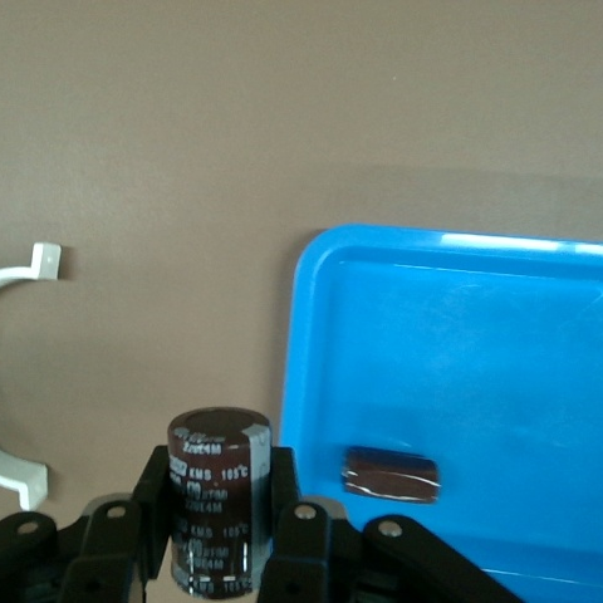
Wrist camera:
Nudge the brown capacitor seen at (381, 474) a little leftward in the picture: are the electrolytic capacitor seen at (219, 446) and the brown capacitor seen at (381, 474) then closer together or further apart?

closer together

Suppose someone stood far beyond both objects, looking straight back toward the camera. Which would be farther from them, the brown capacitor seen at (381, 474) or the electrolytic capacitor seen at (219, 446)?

the electrolytic capacitor

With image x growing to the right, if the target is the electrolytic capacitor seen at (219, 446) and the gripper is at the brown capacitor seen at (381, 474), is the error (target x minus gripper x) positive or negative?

negative

